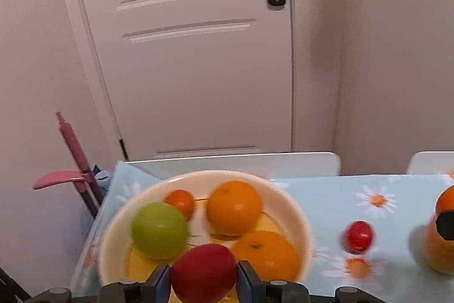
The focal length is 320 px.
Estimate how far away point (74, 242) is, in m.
1.111
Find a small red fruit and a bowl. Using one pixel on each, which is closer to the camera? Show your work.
Small red fruit: pixel (203, 275), depth ≈ 14.3 cm
Bowl: pixel (282, 215), depth ≈ 32.7 cm
Comparison: 14.3 < 32.7
Answer: small red fruit
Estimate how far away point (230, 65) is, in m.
1.159
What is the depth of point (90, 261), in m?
0.291
